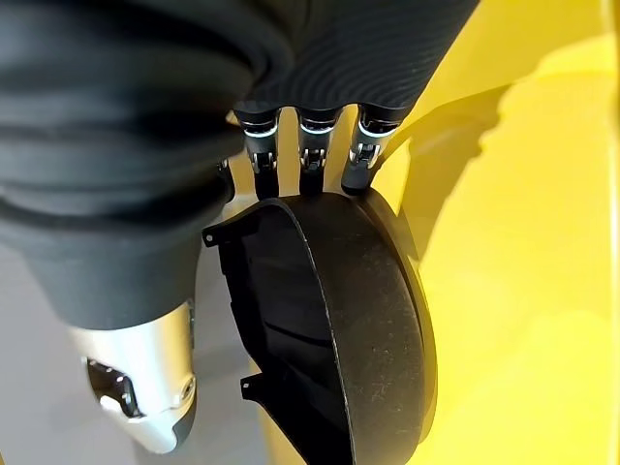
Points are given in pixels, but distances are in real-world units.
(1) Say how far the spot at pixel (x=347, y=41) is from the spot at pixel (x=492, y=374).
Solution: 0.128 meters
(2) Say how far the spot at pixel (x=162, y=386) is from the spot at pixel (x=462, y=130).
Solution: 0.132 meters
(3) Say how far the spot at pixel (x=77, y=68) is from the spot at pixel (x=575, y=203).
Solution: 0.124 meters
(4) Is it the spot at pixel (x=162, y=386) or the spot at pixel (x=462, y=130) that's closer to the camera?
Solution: the spot at pixel (x=162, y=386)
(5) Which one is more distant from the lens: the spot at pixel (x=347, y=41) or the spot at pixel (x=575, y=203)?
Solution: the spot at pixel (x=575, y=203)
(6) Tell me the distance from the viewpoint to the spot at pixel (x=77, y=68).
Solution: 0.038 meters
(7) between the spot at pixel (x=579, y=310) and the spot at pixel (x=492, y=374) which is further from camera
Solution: the spot at pixel (x=492, y=374)
